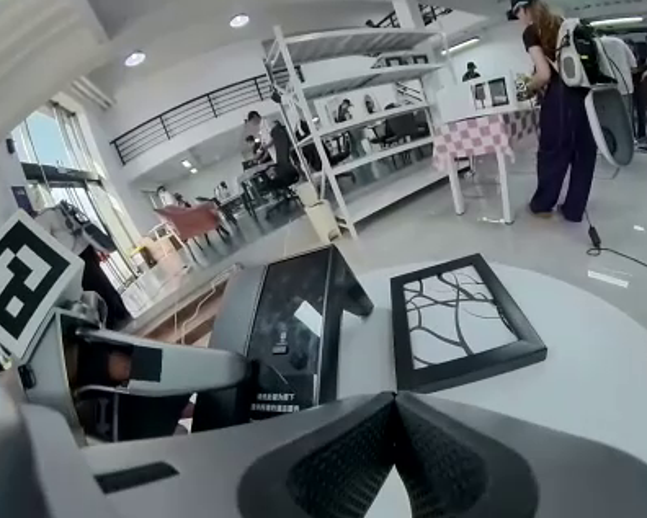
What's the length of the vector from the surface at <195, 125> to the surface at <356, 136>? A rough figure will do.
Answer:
About 4.9 metres
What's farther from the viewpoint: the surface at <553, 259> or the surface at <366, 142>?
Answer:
The surface at <366, 142>
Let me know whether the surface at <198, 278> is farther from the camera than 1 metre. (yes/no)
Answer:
Yes
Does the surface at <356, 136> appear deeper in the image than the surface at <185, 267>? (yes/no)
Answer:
Yes
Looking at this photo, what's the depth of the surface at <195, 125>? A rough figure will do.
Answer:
About 6.8 metres
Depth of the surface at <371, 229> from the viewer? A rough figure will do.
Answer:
About 2.4 metres
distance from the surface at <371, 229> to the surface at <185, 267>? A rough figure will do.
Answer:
About 2.5 metres
